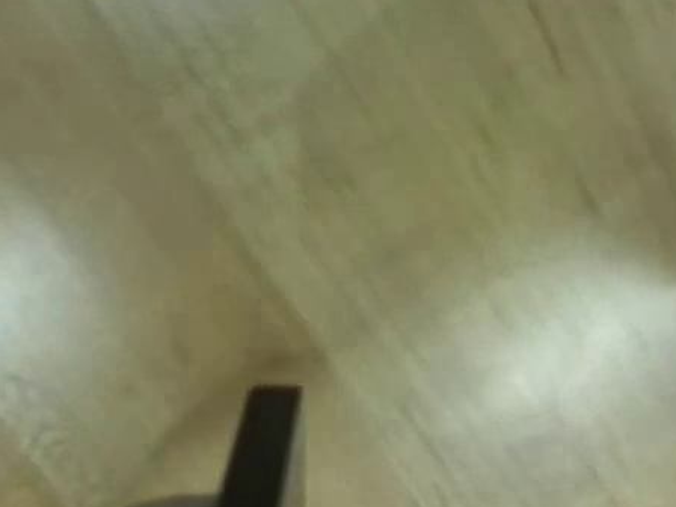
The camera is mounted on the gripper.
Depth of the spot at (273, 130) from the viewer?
16.3 cm.
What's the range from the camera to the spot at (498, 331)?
17.1 cm.
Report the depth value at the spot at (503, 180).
16.3 cm.
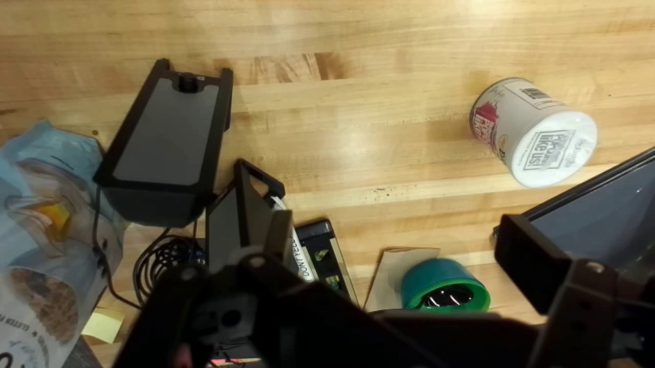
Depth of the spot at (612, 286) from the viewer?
10.7 cm.
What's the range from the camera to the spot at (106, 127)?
36.5 cm.
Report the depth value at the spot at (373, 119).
38.9 cm.
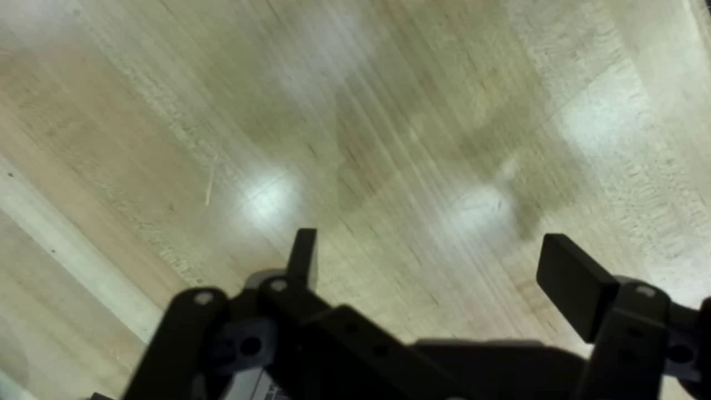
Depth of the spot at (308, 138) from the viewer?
16.5 cm.
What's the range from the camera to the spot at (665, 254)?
16.5 cm.
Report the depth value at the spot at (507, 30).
13.9 cm.
